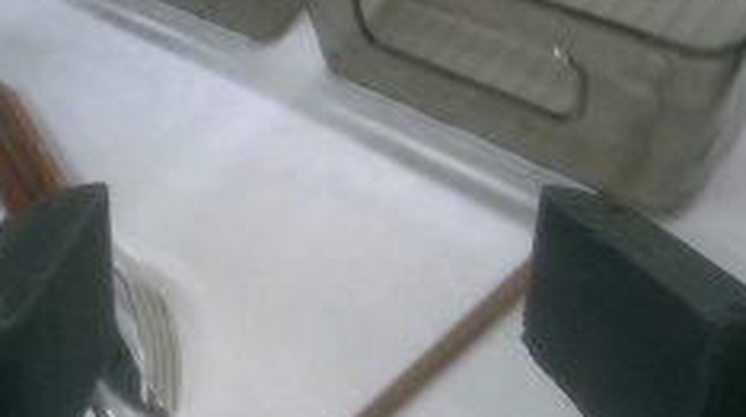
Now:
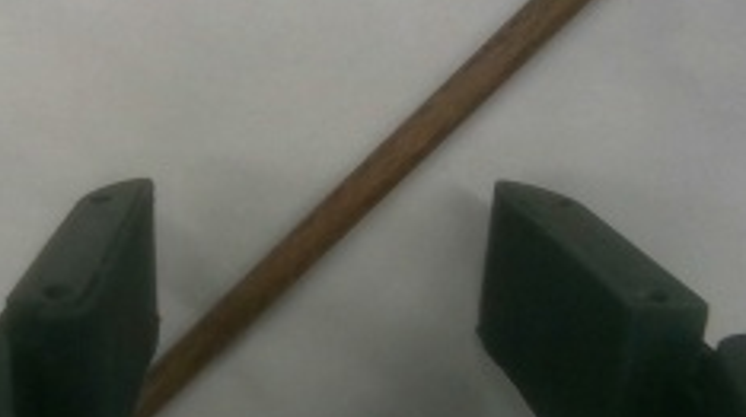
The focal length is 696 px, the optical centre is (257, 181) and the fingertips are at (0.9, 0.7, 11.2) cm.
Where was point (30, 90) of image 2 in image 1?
[244, 337]
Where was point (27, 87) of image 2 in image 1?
[242, 336]
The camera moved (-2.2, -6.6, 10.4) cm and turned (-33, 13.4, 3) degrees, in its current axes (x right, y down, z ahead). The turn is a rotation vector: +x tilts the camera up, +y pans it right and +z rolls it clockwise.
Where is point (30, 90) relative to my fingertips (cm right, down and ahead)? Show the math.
Match in image 1: (244, 337)
Lens distortion: small
With the camera's turn undone = (244, 337) rotated by (33, -13.4, -3) degrees = (66, -76)
Disparity in y = -76 - 90 = -166 px
Pixels from centre = -76 - 181 = -257 px
Depth = (focal length * move down - pixels from centre * move ahead) / disparity = (696 * (-6.6) - (-257) * 10.4) / (-166) = (-4593.6 - (-2672.8)) / (-166) = -1920.8 / (-166) = 11.6 cm
Right of the camera = (x - centre x) * depth / focal length = (30 - 257) * 11.6 / 696 = -3.8 cm
Down from the camera = (y - centre y) * depth / focal length = (90 - 181) * 11.6 / 696 = -1.5 cm
From the fingertips = (right, down, depth) - fingertips = (-3.8, -1.5, 11.6) - (0.9, 0.7, 11.2) = (-4.7, -2.2, 0.4) cm
Would closing now pinch that exact spot? no
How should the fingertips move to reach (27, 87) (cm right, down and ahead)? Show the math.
Match in image 1: (242, 336)
Lens distortion: small
With the camera's turn undone = (242, 336) rotated by (33, -13.4, -3) degrees = (64, -77)
Disparity in y = -77 - 87 = -164 px
Pixels from centre = -77 - 181 = -258 px
Depth = (focal length * move down - pixels from centre * move ahead) / disparity = (696 * (-6.6) - (-258) * 10.4) / (-164) = (-4593.6 - (-2683.2)) / (-164) = -1910.4 / (-164) = 11.6 cm
Right of the camera = (x - centre x) * depth / focal length = (27 - 257) * 11.6 / 696 = -3.8 cm
Down from the camera = (y - centre y) * depth / focal length = (87 - 181) * 11.6 / 696 = -1.6 cm
From the fingertips = (right, down, depth) - fingertips = (-3.8, -1.6, 11.6) - (0.9, 0.7, 11.2) = (-4.7, -2.3, 0.4) cm
Would closing now pinch that exact spot? no
